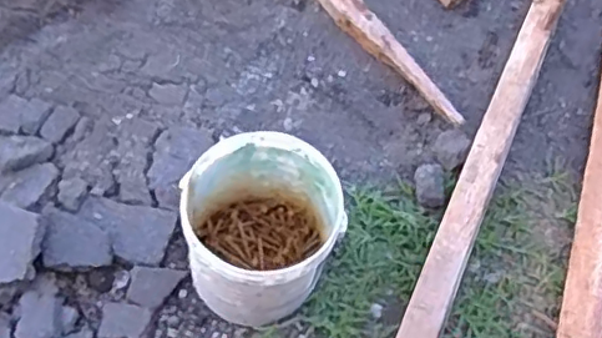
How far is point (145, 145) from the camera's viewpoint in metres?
0.992

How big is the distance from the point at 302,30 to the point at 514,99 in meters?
0.354

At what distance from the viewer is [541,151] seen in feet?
3.241

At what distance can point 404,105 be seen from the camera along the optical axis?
1.031 metres

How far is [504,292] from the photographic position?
883mm

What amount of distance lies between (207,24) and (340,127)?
0.279m

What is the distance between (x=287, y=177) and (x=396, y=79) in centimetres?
29.1

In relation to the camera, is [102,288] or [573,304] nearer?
[573,304]

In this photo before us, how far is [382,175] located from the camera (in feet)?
3.199

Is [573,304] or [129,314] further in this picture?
[129,314]

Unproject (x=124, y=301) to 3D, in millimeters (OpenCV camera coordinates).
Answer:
(-224, 168, 906)

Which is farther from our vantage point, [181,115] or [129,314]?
[181,115]

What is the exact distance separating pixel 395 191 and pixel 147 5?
0.496 m

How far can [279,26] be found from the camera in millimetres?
1103

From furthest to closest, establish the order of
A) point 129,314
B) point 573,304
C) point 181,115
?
point 181,115 > point 129,314 > point 573,304

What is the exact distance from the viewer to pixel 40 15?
110.4cm

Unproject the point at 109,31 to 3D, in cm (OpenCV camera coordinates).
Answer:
(-29.0, -21.0, 108.2)

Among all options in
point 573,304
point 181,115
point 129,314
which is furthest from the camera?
point 181,115

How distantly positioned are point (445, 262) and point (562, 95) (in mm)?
366

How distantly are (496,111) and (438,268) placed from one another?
0.251 meters

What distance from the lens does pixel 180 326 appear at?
2.960 feet

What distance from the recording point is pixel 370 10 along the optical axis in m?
1.059

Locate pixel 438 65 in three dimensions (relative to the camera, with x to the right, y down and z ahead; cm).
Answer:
(21.5, -16.2, 106.3)
